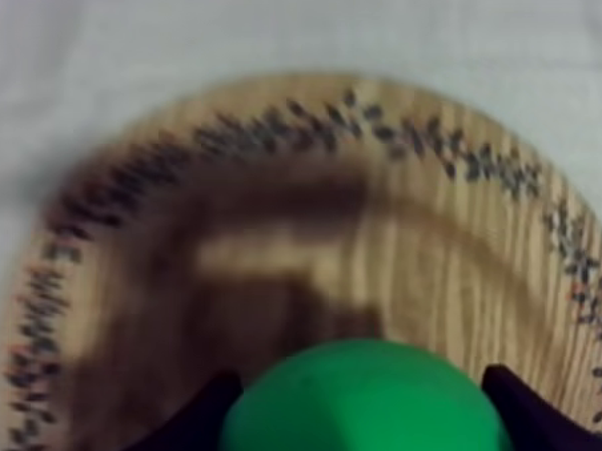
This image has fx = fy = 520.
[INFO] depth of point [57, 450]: 20.2 cm
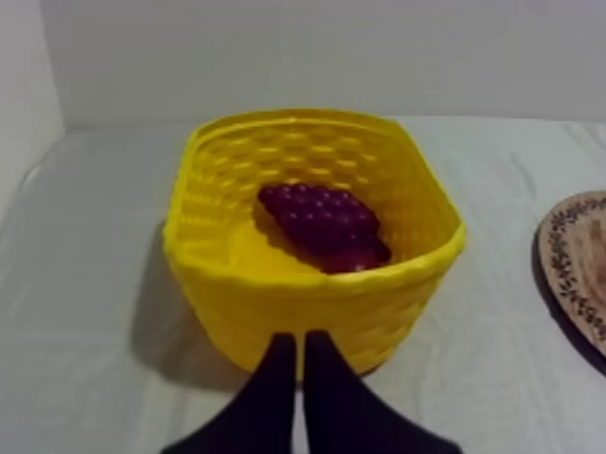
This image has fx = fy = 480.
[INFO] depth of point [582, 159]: 58.5 cm
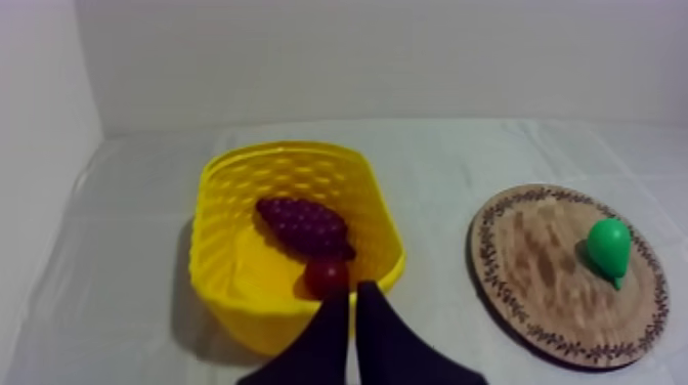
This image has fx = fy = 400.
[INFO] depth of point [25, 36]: 38.3 cm
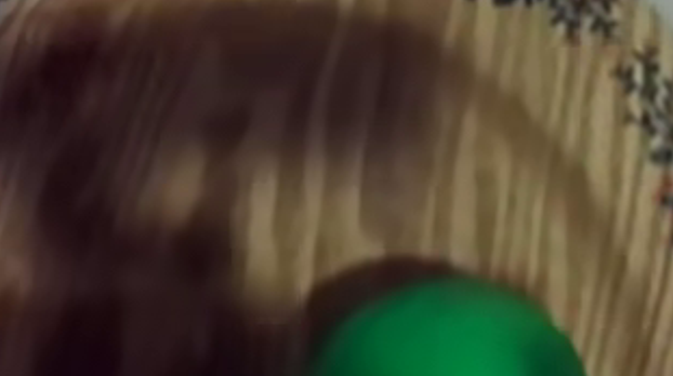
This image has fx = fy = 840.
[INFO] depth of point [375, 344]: 18.5 cm
